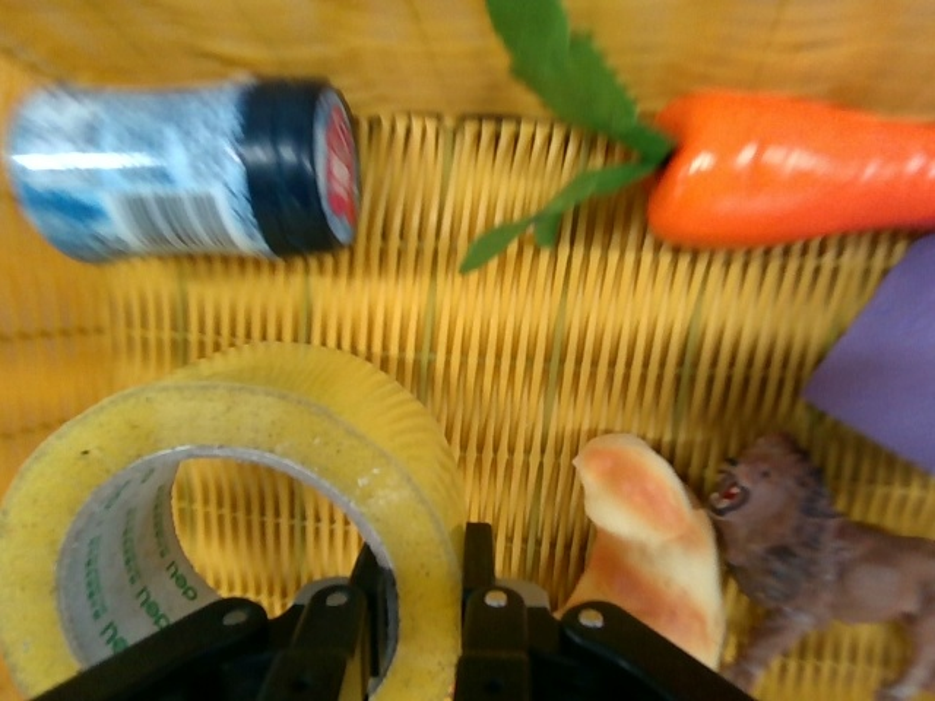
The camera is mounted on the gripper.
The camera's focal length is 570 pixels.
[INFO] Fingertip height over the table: 4.4 cm
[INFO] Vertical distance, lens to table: 19.0 cm
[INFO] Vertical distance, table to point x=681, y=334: 0.0 cm
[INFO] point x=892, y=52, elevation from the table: 3.0 cm
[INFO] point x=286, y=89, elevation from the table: 3.6 cm
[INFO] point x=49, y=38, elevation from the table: 3.1 cm
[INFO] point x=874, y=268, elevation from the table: 0.0 cm
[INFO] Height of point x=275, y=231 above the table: 4.2 cm
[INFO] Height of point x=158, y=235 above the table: 4.3 cm
